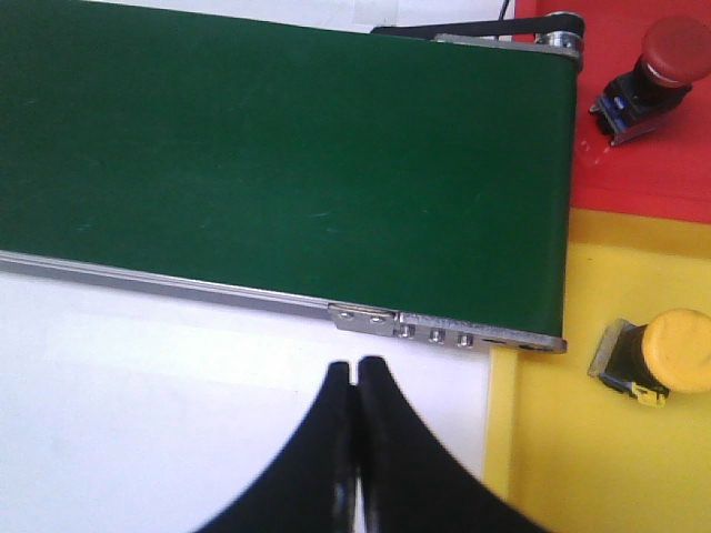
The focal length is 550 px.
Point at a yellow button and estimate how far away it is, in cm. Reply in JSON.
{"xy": [678, 338], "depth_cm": 24.8}
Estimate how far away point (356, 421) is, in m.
0.091
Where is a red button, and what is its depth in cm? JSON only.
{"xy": [678, 41], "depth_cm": 28.4}
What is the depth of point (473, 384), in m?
0.316
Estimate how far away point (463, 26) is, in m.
0.312
